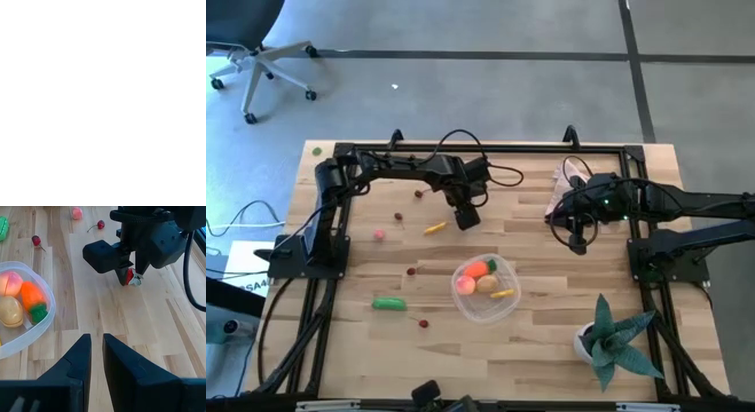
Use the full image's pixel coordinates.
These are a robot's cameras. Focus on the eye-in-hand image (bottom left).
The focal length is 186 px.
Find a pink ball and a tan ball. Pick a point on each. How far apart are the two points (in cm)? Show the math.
Pink ball: at (8, 281), depth ≈ 32.3 cm
Tan ball: at (10, 311), depth ≈ 30.3 cm
Difference across the image ≈ 5.3 cm
Depth difference = 32.3 - 30.3 = 2.0 cm
Straight-line distance = √(difference across the image² + depth difference²) = √(5.3² + 2.0²) = 5.7 cm
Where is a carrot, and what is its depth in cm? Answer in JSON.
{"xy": [32, 296], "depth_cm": 32.1}
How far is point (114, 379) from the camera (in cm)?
8.1
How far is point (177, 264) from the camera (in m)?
0.426
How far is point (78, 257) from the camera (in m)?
0.434
